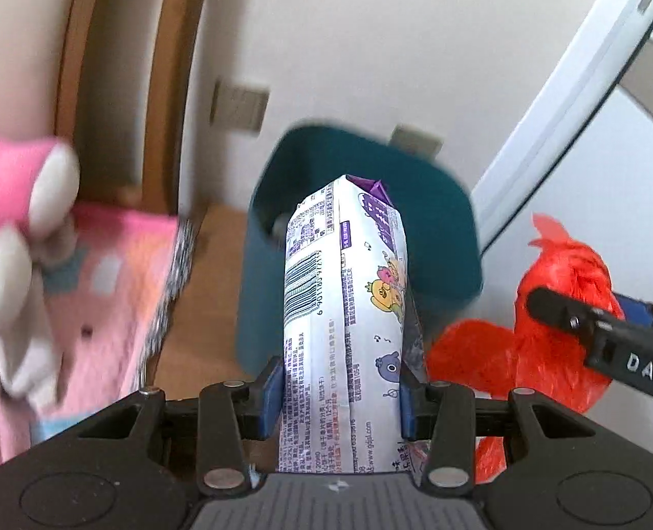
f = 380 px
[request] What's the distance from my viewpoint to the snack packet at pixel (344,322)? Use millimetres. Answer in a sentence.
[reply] Relative to the camera, the snack packet at pixel (344,322) sits at a depth of 122mm.
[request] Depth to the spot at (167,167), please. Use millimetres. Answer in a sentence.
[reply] From the viewpoint of this photo, the spot at (167,167) is 465mm away.
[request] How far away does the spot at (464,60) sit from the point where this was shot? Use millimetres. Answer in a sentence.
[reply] The distance between the lens and the spot at (464,60) is 445mm.
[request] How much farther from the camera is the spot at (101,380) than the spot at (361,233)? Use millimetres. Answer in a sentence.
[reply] Seen from the camera, the spot at (101,380) lies further off than the spot at (361,233) by about 225mm.
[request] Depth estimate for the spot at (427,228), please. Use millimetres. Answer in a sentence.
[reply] The camera sees the spot at (427,228) at a depth of 440mm.
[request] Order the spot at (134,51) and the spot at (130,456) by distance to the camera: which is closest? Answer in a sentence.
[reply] Between the spot at (134,51) and the spot at (130,456), the one closer to the camera is the spot at (130,456).
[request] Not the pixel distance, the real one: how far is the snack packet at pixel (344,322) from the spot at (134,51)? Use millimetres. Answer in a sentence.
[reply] Measured in 3D, the distance from the snack packet at pixel (344,322) to the spot at (134,51) is 467mm.
